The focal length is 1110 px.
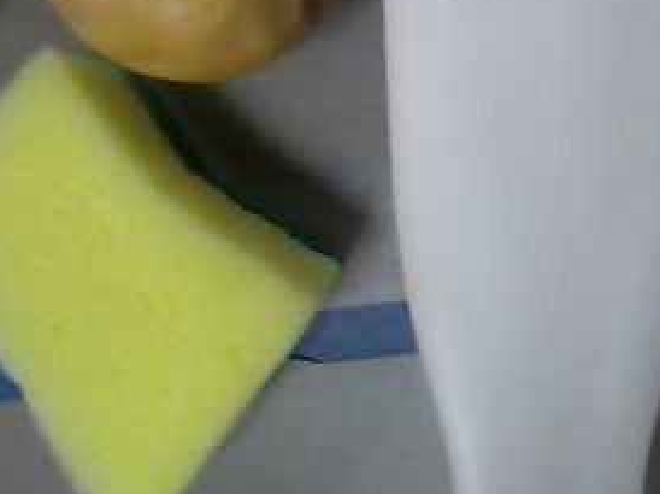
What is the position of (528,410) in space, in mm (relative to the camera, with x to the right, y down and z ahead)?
(24, 20, 135)

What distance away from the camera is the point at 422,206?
142 millimetres

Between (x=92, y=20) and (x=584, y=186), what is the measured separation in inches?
3.03

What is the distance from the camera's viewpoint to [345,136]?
192 millimetres

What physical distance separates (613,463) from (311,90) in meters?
0.09

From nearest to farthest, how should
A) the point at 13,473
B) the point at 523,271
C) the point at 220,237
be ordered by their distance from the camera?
the point at 523,271 < the point at 220,237 < the point at 13,473

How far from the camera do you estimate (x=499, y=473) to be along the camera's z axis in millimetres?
136

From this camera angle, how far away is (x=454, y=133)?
5.34 inches

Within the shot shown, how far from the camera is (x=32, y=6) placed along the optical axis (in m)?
0.20

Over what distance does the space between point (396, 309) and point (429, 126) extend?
64mm

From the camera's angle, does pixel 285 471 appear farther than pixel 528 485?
Yes

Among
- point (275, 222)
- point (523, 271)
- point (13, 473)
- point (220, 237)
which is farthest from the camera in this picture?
point (13, 473)

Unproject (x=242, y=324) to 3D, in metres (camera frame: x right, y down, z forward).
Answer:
(-0.014, 0.012, 0.179)

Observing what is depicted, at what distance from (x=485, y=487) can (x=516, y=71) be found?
2.02 inches

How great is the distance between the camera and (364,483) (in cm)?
20.5

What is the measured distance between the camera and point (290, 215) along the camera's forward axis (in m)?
0.20

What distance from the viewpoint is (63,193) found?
0.600 feet

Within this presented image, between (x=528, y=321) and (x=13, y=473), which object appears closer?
(x=528, y=321)

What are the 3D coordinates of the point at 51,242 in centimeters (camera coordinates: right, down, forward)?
(-4.4, -0.1, 18.6)

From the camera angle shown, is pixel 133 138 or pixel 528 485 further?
pixel 133 138

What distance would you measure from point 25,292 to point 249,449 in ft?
0.16

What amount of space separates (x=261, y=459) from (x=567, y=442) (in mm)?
88

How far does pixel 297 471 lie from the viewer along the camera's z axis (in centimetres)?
20.8
